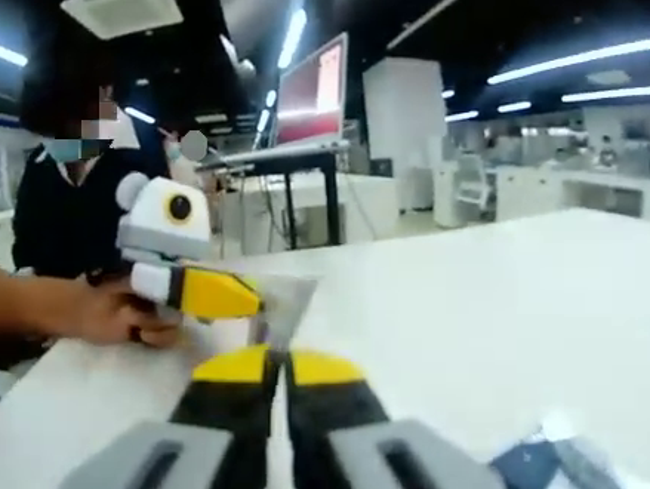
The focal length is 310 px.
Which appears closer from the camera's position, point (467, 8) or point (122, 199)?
point (122, 199)

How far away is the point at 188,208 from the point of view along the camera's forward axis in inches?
9.74

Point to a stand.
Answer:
(314, 160)

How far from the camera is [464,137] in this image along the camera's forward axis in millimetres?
5156

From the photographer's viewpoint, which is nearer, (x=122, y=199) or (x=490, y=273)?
(x=122, y=199)

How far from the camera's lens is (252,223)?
188.5 centimetres

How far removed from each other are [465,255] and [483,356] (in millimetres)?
266

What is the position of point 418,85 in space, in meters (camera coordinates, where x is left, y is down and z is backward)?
(-1.603, -2.516, -4.431)

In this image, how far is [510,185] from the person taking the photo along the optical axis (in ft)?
8.159

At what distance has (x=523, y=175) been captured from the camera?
2303 millimetres

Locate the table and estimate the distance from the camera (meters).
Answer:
(474, 307), 0.297 meters

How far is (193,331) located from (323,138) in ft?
1.621

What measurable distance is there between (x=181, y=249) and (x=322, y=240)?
2.150 m

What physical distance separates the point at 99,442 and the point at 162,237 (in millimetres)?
170

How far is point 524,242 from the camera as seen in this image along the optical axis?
1.591 feet

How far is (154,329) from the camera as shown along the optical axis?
232mm

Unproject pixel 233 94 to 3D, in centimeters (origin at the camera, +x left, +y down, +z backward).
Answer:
(161.5, -272.7, -499.1)

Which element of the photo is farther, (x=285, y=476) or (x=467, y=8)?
(x=467, y=8)

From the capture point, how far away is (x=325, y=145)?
0.583 metres
